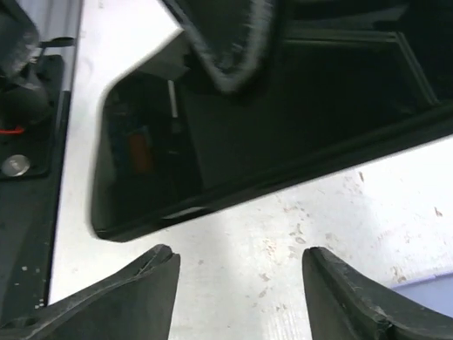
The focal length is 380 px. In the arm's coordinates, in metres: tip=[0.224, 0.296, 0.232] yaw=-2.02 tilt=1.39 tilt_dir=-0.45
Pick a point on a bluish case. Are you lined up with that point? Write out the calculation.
Bluish case: at (450, 297)
Spot straight below the gripper: (238, 254)
Gap right in the image ≈ 0.208 m
Gap up in the image ≈ 0.050 m (measured parallel to the ground, though from here the point appears below the landing spot)
Image right, in the arm's axes = (cos(yaw), sin(yaw)) = (cos(-2.02), sin(-2.02)) = (-0.434, -0.901)
Image up, in the arm's axes = (-sin(yaw), cos(yaw)) = (0.901, -0.434)
Move = gap right × image right + gap up × image up = 0.208 × (-0.434, -0.901) + 0.050 × (0.901, -0.434) = (-0.045, -0.209) m
New position = tip + move = (0.224, 0.296) + (-0.045, -0.209) = (0.179, 0.087) m
Length of the move = √((-0.045)² + (-0.209)²) = 0.214 m
Lined up (within 0.02 m)? 0.214 ≥ 0.02, so no
